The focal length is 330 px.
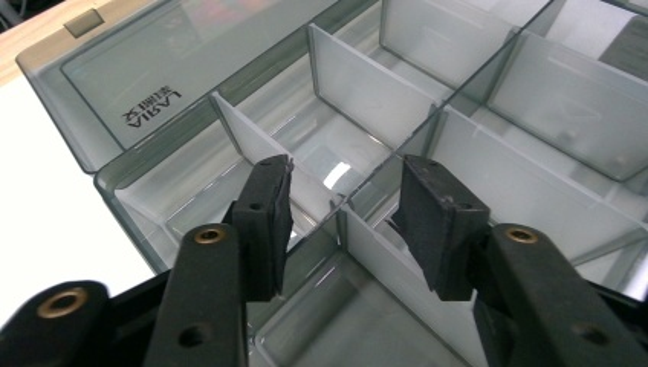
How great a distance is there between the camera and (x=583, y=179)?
5.41 inches

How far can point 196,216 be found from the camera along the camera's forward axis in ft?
0.465

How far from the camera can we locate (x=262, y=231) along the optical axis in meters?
0.063

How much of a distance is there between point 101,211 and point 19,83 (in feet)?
0.379

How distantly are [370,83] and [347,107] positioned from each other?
2.7 centimetres

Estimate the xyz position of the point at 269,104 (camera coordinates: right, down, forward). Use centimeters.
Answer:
(-2.7, -4.0, 16.7)

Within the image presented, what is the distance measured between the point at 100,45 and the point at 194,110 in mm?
125

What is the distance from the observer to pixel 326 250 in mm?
114

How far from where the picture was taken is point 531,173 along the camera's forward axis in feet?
0.329

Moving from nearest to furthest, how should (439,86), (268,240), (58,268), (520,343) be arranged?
1. (520,343)
2. (268,240)
3. (58,268)
4. (439,86)

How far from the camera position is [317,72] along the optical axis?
151 millimetres

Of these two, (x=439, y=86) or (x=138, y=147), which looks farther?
(x=439, y=86)

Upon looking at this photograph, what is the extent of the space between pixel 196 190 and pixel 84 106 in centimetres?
8.3

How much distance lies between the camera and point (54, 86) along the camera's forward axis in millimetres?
176

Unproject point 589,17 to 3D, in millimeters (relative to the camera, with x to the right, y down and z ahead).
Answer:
(116, -72, 144)

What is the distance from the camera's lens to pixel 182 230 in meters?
0.139

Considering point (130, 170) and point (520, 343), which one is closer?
point (520, 343)
